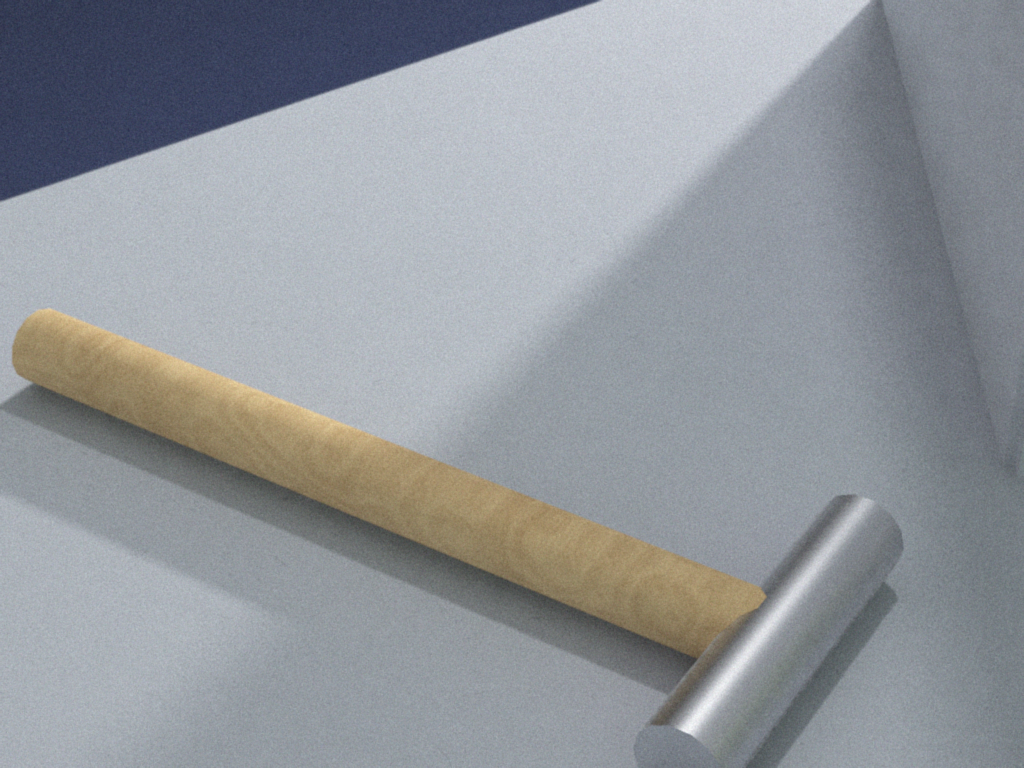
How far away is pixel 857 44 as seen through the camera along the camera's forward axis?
2.910ft

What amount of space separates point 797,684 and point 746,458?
0.391ft

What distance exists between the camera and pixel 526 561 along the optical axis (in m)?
0.583

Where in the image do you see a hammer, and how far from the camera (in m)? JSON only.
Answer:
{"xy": [517, 537], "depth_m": 0.585}

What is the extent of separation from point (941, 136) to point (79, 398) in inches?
13.02

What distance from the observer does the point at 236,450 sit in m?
0.631

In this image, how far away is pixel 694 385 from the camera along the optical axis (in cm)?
68.2

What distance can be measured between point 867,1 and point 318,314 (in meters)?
0.339

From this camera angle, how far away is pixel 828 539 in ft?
1.890

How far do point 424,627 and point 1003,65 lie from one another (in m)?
0.258

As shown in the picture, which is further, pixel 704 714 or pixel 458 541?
pixel 458 541

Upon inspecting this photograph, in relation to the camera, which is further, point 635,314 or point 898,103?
point 898,103

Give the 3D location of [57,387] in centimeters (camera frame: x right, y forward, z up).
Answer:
(-14.8, 66.7, -0.1)

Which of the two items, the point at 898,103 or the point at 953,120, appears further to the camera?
the point at 898,103

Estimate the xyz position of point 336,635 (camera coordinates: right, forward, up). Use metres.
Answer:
(-0.050, 0.584, -0.072)

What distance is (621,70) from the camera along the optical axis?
34.20 inches

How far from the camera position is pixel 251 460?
628 millimetres

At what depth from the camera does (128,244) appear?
0.757 meters
